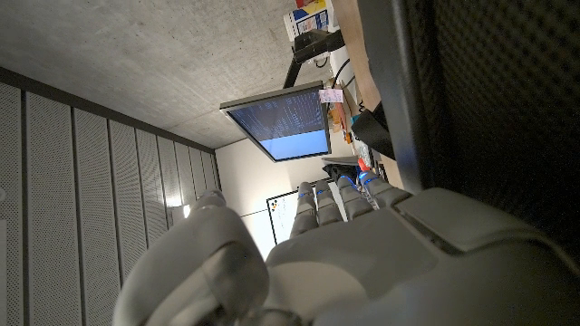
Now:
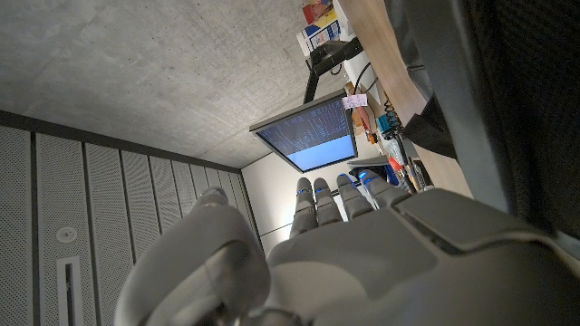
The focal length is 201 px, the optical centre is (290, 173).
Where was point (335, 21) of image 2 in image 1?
[324, 10]
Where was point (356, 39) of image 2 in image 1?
[339, 32]
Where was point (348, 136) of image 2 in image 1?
[322, 131]
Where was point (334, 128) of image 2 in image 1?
[310, 120]
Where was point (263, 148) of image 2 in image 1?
[239, 131]
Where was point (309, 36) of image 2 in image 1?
[296, 20]
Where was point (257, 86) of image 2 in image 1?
[239, 64]
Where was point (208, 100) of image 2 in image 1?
[183, 68]
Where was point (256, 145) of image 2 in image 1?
[233, 127]
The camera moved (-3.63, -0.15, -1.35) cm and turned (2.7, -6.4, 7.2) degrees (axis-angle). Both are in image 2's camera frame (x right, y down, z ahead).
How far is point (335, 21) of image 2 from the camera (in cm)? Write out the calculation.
Same point in image 1: (324, 10)
Lens distortion: small, but non-square pixels can throw off triangulation
Estimated depth ≈ 92.0 cm
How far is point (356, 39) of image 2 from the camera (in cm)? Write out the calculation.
Same point in image 1: (339, 32)
Lens distortion: small, but non-square pixels can throw off triangulation
Estimated depth ≈ 63.8 cm
